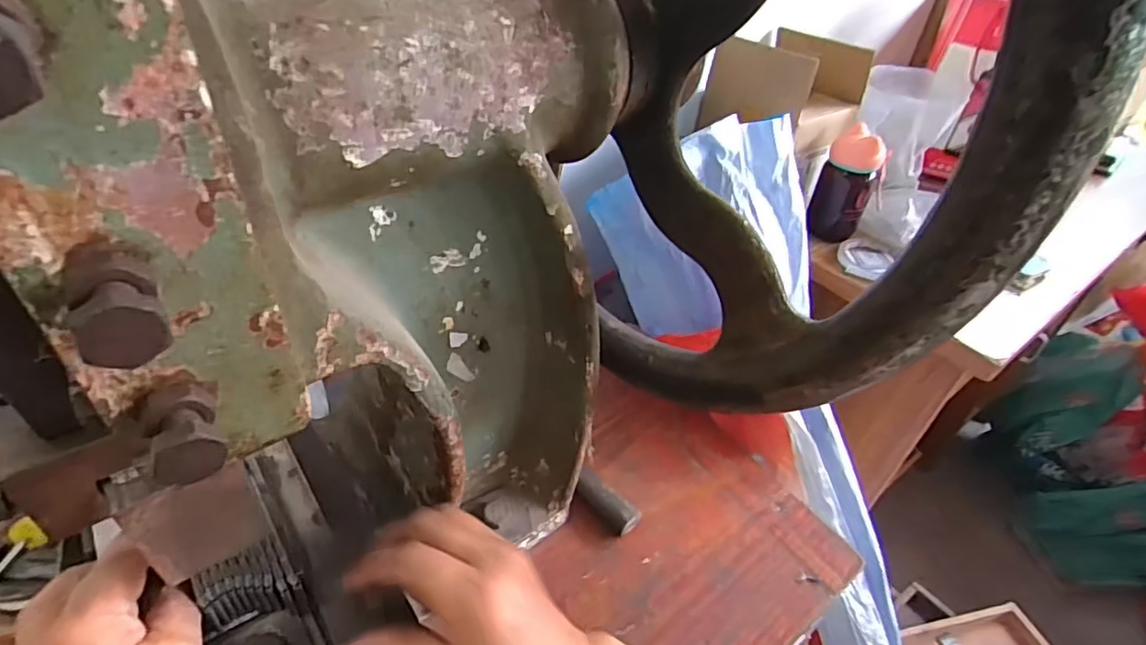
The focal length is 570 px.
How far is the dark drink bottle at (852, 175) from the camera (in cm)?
77.1
